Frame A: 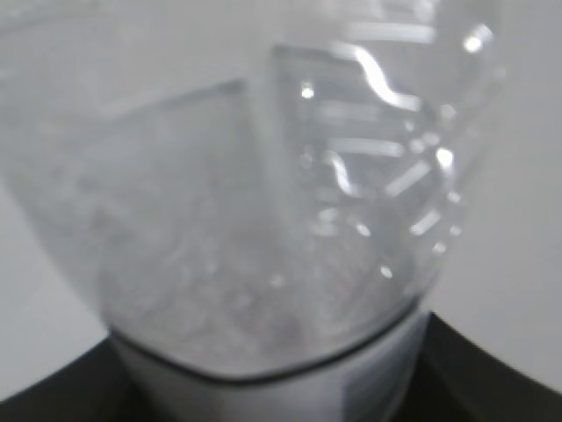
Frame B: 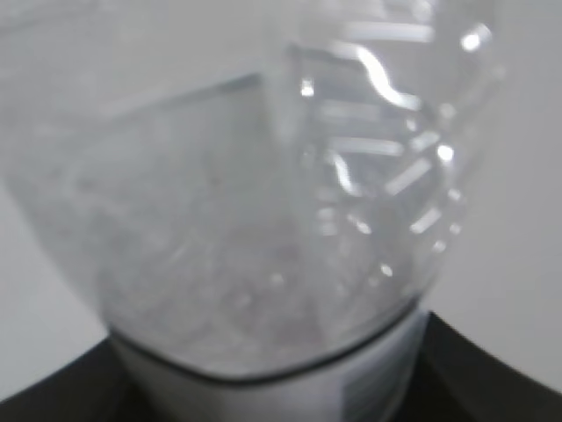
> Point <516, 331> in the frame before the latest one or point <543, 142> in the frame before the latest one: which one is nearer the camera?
Point <516, 331> in the frame before the latest one sits closer.
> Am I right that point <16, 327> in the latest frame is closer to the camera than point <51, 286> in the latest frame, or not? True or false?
true
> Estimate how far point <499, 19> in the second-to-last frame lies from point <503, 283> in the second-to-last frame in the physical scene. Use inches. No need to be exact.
Straight line: 9 in.
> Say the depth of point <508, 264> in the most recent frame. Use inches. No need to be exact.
Depth: 10 in.
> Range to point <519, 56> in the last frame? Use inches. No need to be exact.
The camera is 13 in from point <519, 56> in the last frame.
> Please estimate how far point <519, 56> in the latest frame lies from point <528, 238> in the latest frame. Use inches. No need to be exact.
Somewhere around 6 in.
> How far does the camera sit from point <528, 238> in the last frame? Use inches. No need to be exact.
That's 10 in.
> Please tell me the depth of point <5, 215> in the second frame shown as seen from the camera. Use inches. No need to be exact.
The depth is 10 in.
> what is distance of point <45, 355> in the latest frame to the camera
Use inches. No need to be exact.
It's about 11 in away.
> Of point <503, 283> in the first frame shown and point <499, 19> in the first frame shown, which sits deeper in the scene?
That's point <499, 19> in the first frame shown.
